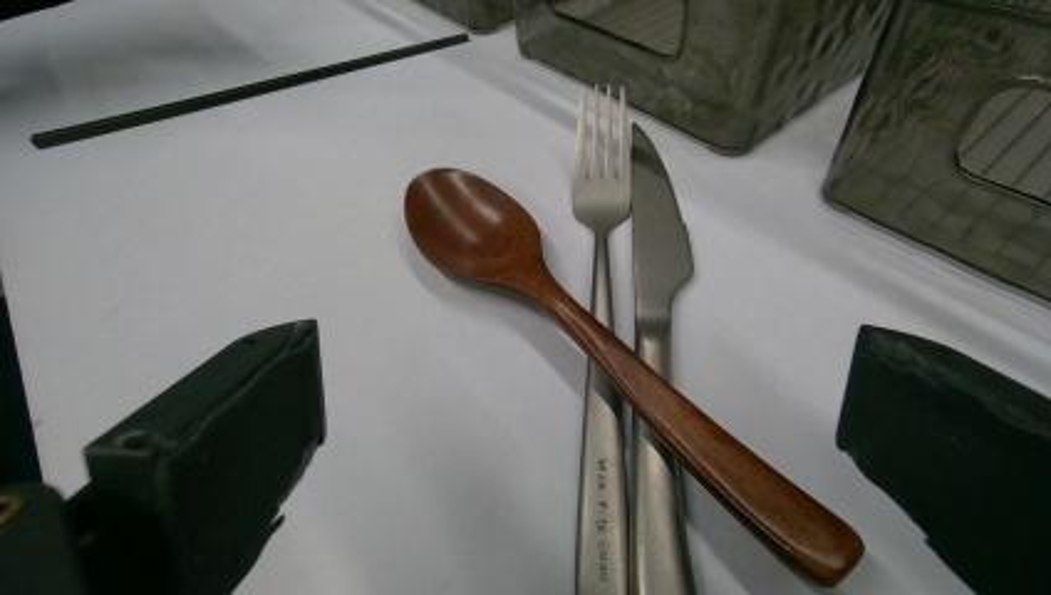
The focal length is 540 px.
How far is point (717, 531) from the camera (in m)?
0.13
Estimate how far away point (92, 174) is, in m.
0.27
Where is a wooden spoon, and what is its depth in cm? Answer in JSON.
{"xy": [472, 229], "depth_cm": 18.7}
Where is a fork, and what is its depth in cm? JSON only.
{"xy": [603, 132], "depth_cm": 24.4}
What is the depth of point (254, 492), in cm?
6.7
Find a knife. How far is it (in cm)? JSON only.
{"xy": [663, 489], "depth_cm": 13.5}
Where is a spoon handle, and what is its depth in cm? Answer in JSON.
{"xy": [796, 526], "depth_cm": 11.5}
